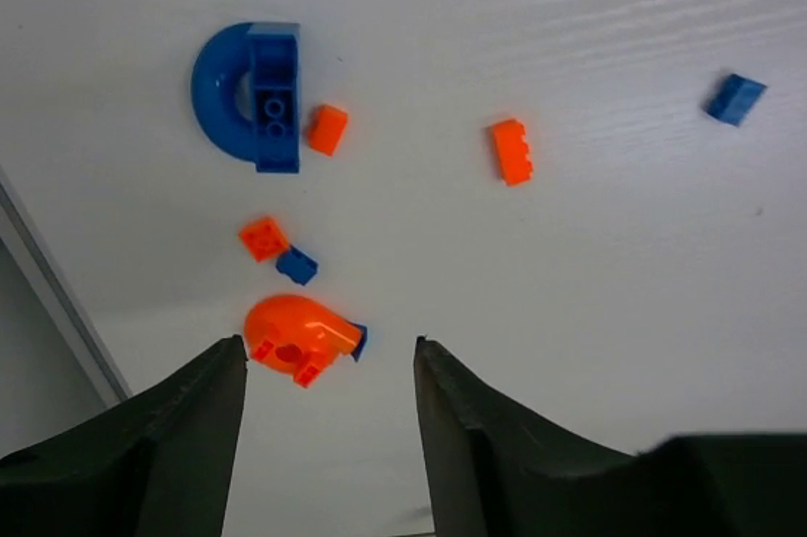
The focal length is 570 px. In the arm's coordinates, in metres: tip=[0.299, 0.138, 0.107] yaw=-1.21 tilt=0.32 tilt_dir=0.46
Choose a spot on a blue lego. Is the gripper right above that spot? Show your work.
Blue lego: pixel (740, 92)
Going straight down, the gripper lands at: (344, 197)
Error right in the image ≈ 0.145 m
Error up in the image ≈ 0.045 m
Image right, in the arm's axes = (cos(yaw), sin(yaw)) = (cos(-1.21), sin(-1.21)) = (0.353, -0.936)
Image up, in the arm's axes = (-sin(yaw), cos(yaw)) = (0.936, 0.353)
Move = error right × image right + error up × image up = 0.145 × (0.353, -0.936) + 0.045 × (0.936, 0.353) = (0.093, -0.120) m
Goal = tip + move = (0.299, 0.138) + (0.093, -0.120) = (0.392, 0.018) m
Length of the move = √(0.093² + (-0.120)²) = 0.152 m
Lined up (within 0.02 m)? 0.152 ≥ 0.02, so no
